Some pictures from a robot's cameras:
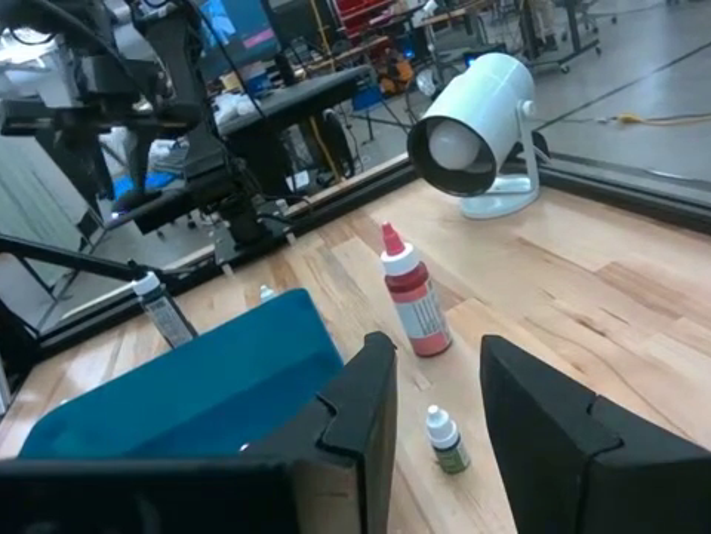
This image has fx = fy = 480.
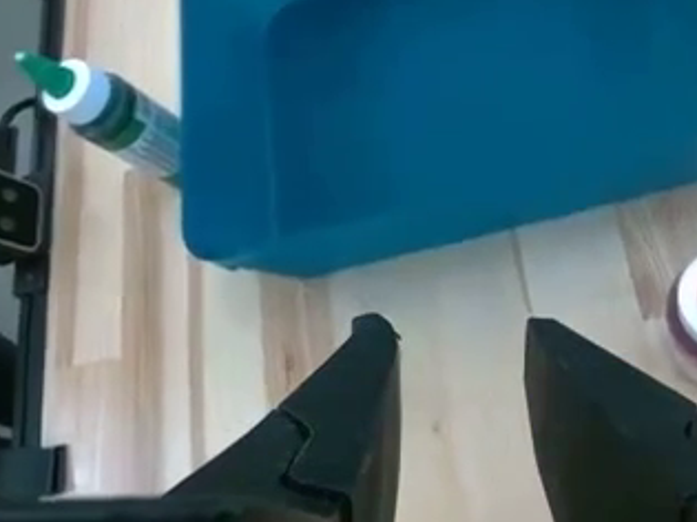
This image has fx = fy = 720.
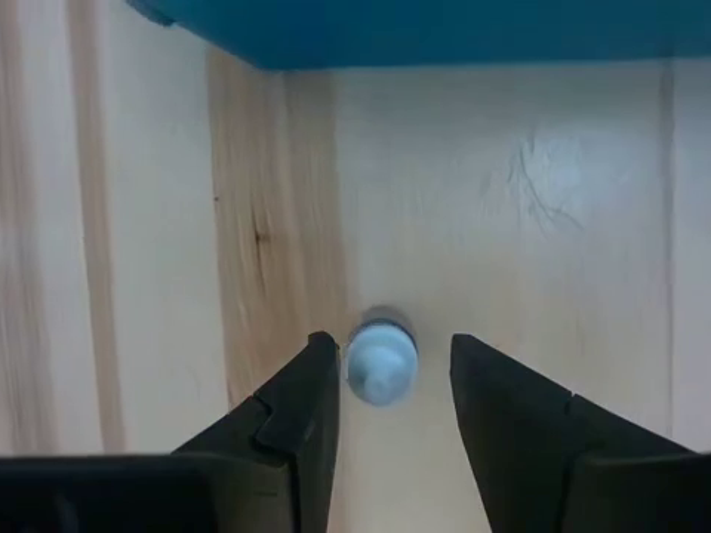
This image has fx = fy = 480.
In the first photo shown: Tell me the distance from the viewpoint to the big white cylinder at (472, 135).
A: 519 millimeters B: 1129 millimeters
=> A: 519 millimeters
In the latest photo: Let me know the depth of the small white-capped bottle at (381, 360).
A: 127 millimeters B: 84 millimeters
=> A: 127 millimeters
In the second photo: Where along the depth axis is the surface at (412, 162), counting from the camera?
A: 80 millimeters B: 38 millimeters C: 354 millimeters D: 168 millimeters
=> C: 354 millimeters
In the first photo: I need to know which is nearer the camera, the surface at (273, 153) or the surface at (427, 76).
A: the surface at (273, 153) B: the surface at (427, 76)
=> A: the surface at (273, 153)
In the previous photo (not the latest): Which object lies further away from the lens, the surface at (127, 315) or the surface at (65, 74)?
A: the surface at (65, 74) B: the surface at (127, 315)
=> B: the surface at (127, 315)
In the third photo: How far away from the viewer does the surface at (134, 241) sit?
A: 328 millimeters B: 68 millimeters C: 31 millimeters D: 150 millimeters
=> D: 150 millimeters
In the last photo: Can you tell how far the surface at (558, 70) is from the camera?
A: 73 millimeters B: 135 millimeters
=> B: 135 millimeters
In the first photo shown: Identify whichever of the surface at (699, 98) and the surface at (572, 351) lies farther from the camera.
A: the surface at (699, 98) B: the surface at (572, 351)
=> A: the surface at (699, 98)
